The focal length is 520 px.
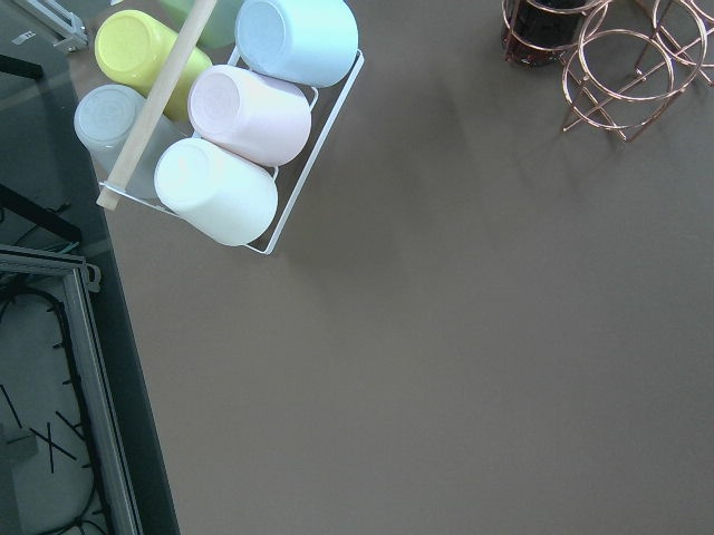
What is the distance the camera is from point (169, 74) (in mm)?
379

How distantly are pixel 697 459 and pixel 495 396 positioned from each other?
0.178 meters

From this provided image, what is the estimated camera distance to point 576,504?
1.533ft

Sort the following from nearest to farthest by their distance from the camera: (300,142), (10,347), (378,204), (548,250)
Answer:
(300,142) < (548,250) < (378,204) < (10,347)

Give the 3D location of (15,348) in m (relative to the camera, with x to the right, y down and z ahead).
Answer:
(-0.927, 0.211, 1.400)

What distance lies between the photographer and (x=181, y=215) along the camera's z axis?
0.398 meters

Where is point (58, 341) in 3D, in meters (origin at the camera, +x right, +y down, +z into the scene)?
(-0.793, 0.189, 1.374)

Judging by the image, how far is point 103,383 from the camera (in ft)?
4.468

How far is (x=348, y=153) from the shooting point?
1.746 feet

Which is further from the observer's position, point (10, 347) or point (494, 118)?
point (10, 347)

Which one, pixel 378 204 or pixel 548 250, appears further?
pixel 378 204

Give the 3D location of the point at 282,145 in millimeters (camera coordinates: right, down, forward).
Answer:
(-62, -104, 432)

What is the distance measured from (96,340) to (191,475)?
0.997 metres

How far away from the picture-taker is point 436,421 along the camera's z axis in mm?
496

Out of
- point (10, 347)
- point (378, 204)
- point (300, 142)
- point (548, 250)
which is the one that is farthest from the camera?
point (10, 347)

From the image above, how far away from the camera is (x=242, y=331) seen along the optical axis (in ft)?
1.768

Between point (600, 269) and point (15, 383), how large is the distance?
4.913ft

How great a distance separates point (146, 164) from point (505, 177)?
0.324 metres

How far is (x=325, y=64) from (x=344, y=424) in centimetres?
33.2

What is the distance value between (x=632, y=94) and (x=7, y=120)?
1.783 m

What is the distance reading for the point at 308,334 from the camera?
0.526m

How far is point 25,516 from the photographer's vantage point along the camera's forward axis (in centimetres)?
135.9
